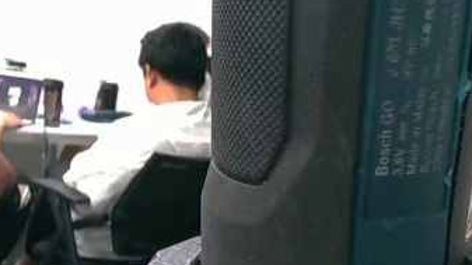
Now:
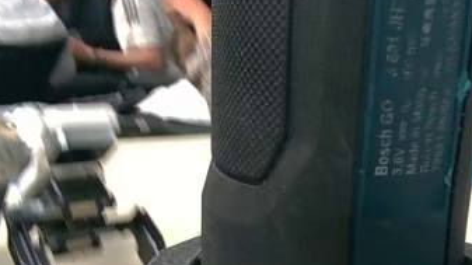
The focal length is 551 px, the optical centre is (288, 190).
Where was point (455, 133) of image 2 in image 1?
on the gripper
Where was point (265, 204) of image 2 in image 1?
moved
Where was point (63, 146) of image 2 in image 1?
out of view
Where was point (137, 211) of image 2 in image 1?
out of view
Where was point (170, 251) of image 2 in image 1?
on the gripper
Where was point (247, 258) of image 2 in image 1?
on the gripper
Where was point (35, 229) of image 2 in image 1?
out of view
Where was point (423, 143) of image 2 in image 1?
on the gripper
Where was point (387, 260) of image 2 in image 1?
on the gripper
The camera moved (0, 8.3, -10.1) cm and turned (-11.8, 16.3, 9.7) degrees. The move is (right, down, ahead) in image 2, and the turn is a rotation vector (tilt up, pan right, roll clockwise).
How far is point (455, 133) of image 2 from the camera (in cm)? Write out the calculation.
Same point in image 1: it moves with the camera, so can't triangulate
Depth: about 6.5 cm
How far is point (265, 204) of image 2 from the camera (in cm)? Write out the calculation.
Same point in image 1: it moved, so can't triangulate
Depth: about 6.6 cm
